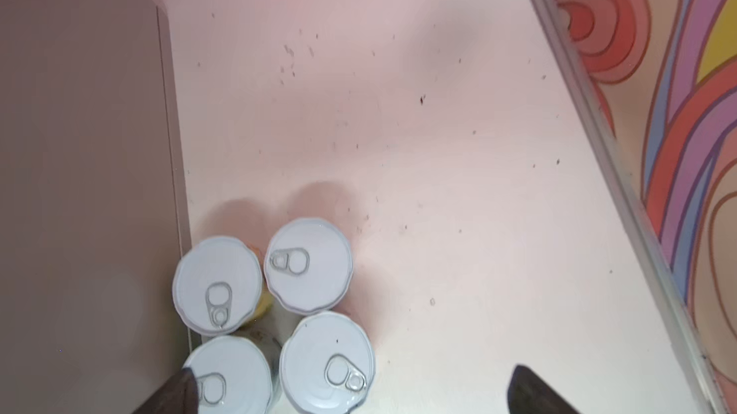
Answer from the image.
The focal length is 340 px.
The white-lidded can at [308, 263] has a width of 7 cm.
